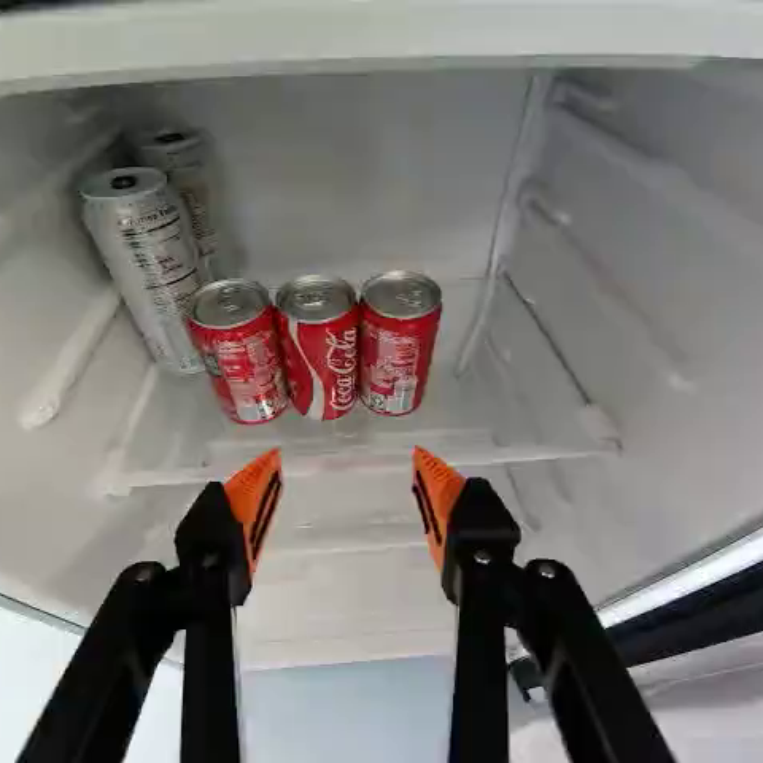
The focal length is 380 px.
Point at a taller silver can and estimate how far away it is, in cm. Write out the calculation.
Pixel: (148, 267)
Edge pixels: (117, 289), (198, 248)
Apparent size = √((198 − 117)² + (289 − 248)²) = 91 px
True size ≈ 6.7 cm
Depth = focal length × true size ÷ apparent size = 380 × 6.7 ÷ 91 = 28.0 cm
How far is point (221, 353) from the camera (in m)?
0.26
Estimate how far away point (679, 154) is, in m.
0.22
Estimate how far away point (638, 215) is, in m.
0.26
